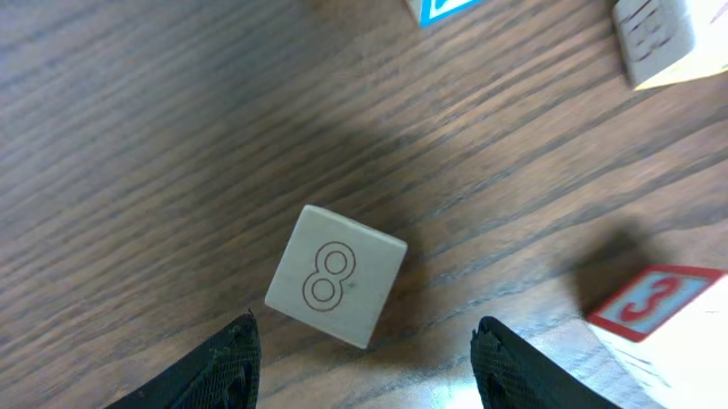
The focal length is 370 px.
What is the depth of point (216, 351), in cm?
7.2
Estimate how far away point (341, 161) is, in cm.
13.3
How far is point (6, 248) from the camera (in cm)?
14.0
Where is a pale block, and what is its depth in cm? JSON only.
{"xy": [342, 259], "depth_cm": 9.7}
